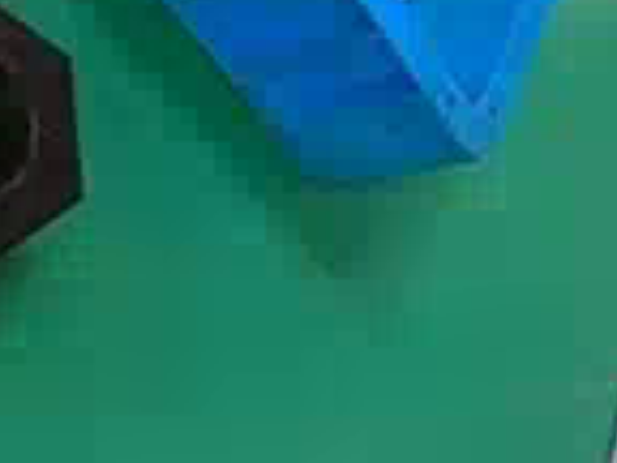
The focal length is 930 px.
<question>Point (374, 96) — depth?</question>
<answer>That's 419 mm.</answer>
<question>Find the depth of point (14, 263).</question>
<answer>371 mm or so.</answer>
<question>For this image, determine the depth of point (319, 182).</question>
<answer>Somewhere near 483 mm.</answer>
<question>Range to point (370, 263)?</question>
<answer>518 mm.</answer>
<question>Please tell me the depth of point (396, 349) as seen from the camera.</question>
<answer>Approximately 526 mm.</answer>
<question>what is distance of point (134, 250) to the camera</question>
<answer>Roughly 410 mm from the viewpoint.</answer>
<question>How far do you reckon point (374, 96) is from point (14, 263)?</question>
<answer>Around 165 mm.</answer>
